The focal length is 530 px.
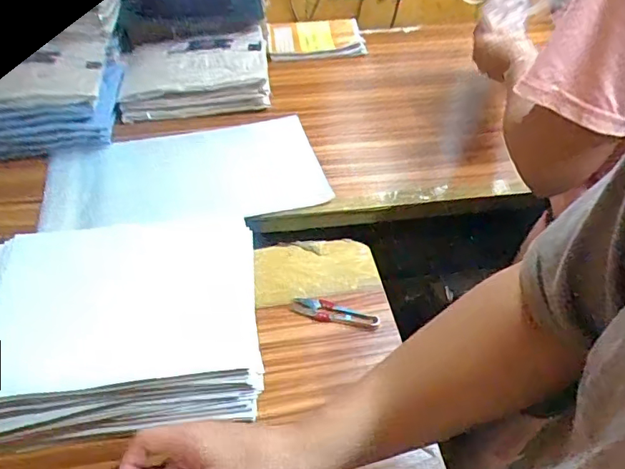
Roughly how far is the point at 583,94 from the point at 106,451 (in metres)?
0.54

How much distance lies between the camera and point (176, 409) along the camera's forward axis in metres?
0.48

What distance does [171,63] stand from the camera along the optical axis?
2.942 ft

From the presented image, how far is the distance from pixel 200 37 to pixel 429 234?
20.85 inches

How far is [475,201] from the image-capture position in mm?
783

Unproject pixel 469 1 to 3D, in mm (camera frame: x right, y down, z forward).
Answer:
(363, -540, 1215)

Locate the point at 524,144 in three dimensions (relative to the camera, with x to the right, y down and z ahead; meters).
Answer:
(0.223, -0.095, 0.554)

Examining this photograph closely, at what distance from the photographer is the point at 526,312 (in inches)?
14.73

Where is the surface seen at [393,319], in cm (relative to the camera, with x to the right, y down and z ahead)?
(9.2, 9.7, 59.8)

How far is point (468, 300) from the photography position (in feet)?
1.33

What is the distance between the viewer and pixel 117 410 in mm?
470

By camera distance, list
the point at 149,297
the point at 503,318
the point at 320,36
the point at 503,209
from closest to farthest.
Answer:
the point at 503,318 → the point at 149,297 → the point at 503,209 → the point at 320,36

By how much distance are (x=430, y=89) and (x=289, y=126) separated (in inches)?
11.73

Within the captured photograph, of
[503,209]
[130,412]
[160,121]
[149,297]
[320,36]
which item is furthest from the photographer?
[320,36]

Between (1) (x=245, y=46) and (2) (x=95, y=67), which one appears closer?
(2) (x=95, y=67)

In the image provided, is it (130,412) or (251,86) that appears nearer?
(130,412)

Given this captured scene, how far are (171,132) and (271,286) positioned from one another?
0.39 meters

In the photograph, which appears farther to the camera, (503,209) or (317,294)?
(503,209)

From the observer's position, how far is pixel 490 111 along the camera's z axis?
948 millimetres

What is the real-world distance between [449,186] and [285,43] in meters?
0.51

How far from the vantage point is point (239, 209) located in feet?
2.90

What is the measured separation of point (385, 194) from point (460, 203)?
115mm

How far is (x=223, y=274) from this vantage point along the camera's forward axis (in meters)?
0.64
